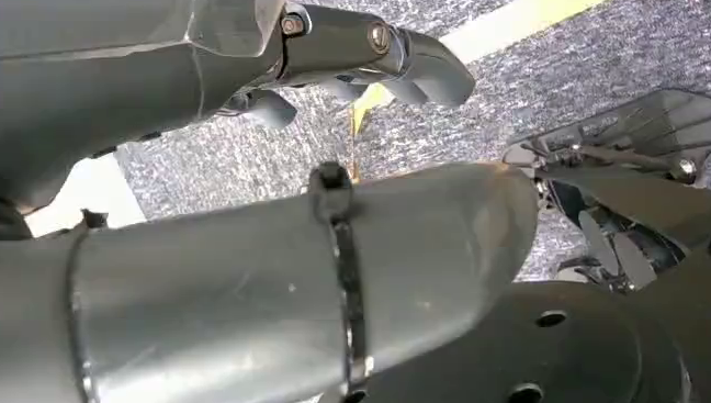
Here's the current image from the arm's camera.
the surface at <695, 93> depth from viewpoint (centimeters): 51
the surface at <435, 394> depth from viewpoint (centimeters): 13
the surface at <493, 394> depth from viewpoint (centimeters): 12
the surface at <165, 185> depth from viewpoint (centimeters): 102
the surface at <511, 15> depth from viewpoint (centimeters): 58
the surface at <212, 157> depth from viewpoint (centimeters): 92
